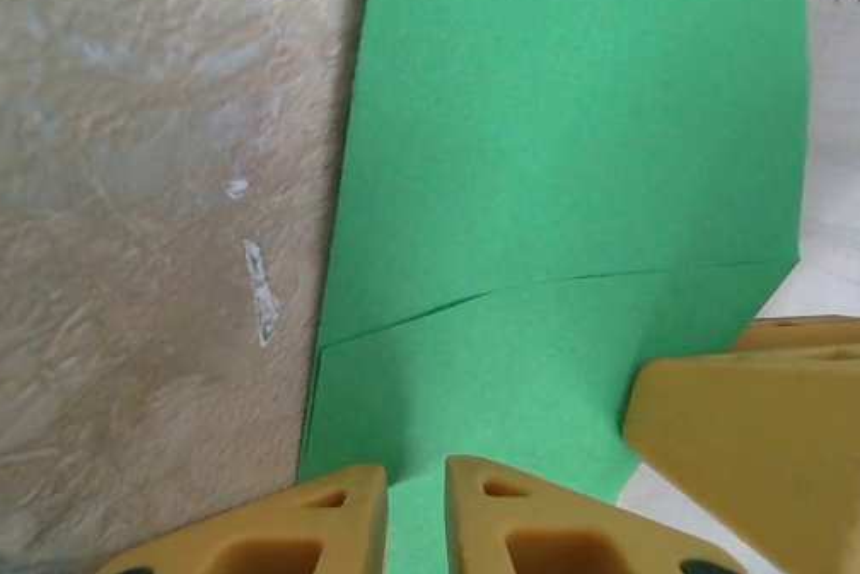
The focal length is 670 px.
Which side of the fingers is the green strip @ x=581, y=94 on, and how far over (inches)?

1.0 inches right

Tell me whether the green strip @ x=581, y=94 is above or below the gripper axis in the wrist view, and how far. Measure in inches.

1.9 inches up

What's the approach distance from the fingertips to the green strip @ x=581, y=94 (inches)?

1.1 inches

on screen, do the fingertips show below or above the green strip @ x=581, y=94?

below

